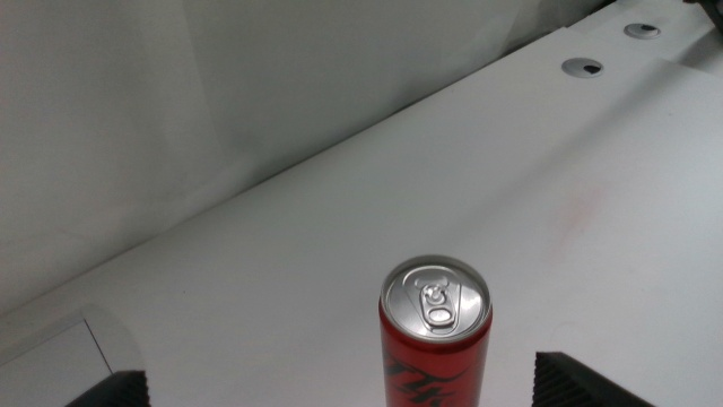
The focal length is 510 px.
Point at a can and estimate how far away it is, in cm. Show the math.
Pixel: (435, 303)
Edges: (381, 331), (489, 331)
Span in pixels = 489 - 381 = 108 px
Real span ≈ 4.8 cm
Depth = focal length · real span / span in pixels = 510 · 4.8 / 108 = 22.7 cm
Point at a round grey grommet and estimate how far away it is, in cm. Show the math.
Pixel: (578, 67)
Edges: (562, 67), (602, 67)
Span in pixels = 602 - 562 = 40 px
Real span ≈ 5.0 cm
Depth = focal length · real span / span in pixels = 510 · 5.0 / 40 = 63.8 cm
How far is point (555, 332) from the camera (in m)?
0.382
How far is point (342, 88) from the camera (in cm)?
54.0
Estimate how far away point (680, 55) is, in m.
0.723
